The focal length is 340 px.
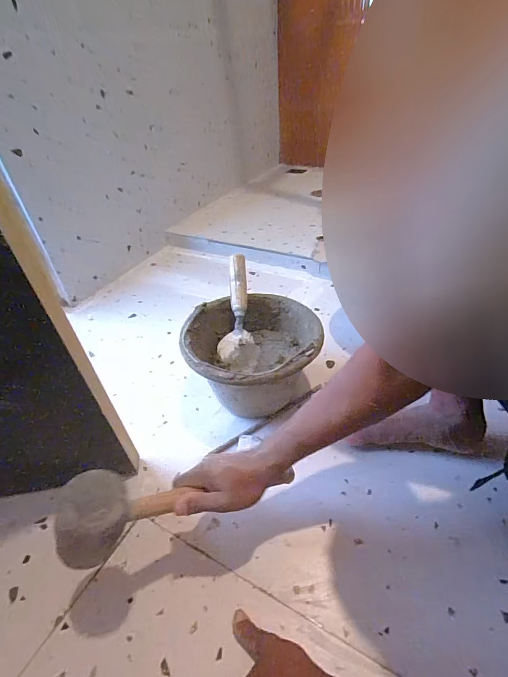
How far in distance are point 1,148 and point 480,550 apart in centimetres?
114.2

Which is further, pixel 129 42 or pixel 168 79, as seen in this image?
pixel 168 79

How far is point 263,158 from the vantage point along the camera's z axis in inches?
66.14

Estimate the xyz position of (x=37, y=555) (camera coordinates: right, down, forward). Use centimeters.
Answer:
(-32.1, 32.2, 49.8)

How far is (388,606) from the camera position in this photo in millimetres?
436

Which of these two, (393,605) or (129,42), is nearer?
(393,605)

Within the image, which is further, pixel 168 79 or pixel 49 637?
pixel 168 79

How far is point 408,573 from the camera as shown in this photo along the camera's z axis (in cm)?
46.2

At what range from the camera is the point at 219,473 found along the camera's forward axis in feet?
1.370

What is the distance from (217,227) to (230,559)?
101.9 centimetres

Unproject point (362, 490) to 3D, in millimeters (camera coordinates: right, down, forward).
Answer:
(173, 244, 545)

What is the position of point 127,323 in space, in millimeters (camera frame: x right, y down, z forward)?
(-345, -40, 935)

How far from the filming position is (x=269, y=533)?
507 millimetres

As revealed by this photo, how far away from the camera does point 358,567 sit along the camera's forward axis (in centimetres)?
47.0

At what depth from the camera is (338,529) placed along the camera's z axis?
1.661ft

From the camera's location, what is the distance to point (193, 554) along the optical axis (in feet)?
1.612

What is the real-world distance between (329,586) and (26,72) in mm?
1128

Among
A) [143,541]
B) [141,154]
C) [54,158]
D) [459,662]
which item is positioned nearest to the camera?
[459,662]

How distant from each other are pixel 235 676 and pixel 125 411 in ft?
1.500

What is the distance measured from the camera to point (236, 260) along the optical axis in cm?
67.6

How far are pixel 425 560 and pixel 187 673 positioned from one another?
0.336m

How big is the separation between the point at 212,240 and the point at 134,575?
0.969 metres

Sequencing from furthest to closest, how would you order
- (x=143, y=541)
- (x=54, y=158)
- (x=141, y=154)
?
(x=141, y=154) → (x=54, y=158) → (x=143, y=541)
